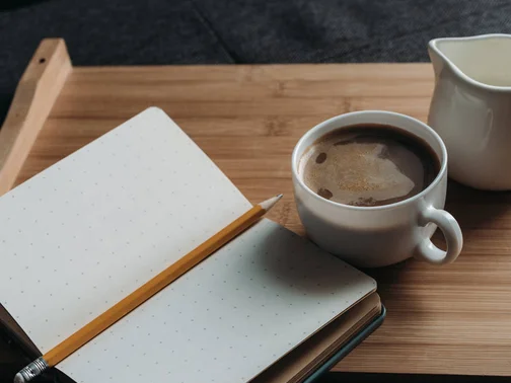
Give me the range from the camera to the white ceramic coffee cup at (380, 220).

61.6cm

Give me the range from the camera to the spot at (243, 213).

66.6cm

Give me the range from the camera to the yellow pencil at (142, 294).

62.2cm

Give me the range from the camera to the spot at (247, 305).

61.5cm

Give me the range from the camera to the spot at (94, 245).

64.5cm

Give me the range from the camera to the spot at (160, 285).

62.7cm

